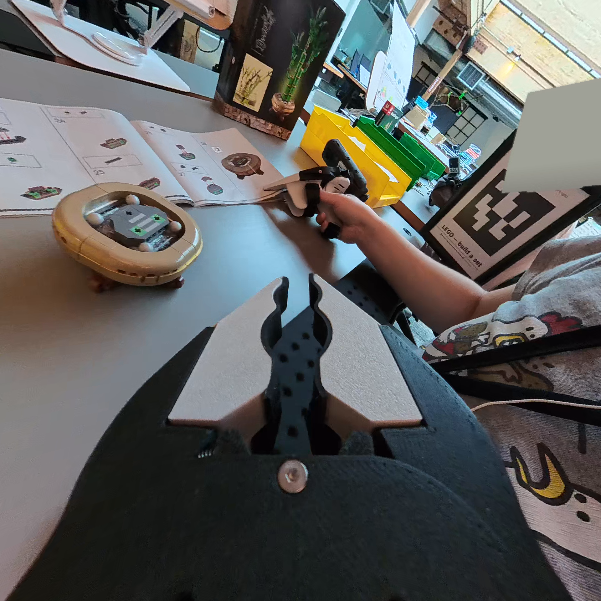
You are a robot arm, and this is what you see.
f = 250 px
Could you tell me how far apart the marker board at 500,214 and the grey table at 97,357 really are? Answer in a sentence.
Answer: The distance from the marker board at 500,214 to the grey table at 97,357 is 0.823 meters.
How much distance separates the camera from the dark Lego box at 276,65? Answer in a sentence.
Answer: The dark Lego box at 276,65 sits 0.527 meters from the camera.
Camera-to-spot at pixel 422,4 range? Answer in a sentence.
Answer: From the lens, the spot at pixel 422,4 is about 4.485 meters away.
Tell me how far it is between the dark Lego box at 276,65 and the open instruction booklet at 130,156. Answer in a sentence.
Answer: The dark Lego box at 276,65 and the open instruction booklet at 130,156 sit about 0.407 meters from each other.
